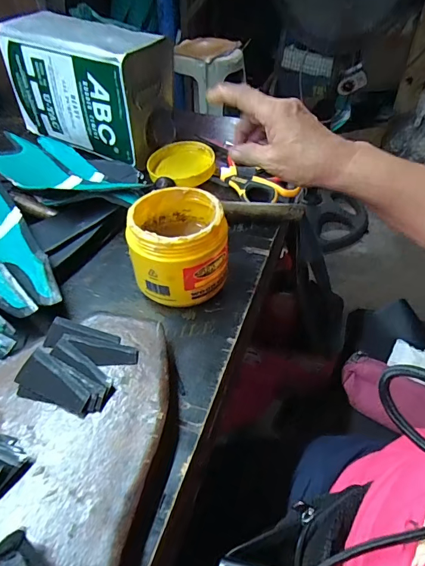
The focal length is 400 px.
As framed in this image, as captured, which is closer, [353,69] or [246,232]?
[246,232]

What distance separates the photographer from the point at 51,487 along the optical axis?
0.876ft

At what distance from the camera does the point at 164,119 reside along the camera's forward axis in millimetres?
599

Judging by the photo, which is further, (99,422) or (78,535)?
(99,422)

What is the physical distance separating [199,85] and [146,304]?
56.12 inches

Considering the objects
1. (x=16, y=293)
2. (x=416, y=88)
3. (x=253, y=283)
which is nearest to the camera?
(x=16, y=293)

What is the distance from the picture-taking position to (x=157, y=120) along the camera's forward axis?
0.585m

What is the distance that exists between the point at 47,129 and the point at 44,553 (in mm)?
582

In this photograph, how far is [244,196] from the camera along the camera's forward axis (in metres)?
0.524

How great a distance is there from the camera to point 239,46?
1.694 m

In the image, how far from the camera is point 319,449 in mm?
440

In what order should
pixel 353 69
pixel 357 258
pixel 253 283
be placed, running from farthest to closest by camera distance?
pixel 357 258 → pixel 353 69 → pixel 253 283

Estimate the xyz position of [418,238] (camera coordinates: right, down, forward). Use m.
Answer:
(0.185, -0.040, 0.363)

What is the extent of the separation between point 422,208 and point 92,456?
12.88 inches

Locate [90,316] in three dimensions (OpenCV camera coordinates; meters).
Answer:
(-0.113, 0.031, 0.373)

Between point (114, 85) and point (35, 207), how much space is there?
0.182m

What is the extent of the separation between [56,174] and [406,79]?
5.198 ft

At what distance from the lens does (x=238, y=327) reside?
0.385 m

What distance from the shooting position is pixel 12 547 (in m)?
0.229

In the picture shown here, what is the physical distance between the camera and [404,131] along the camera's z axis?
5.771ft

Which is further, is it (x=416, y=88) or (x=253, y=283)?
(x=416, y=88)

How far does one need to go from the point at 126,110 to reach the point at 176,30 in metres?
2.027

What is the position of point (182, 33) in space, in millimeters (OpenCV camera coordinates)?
(-166, -1359, 2208)
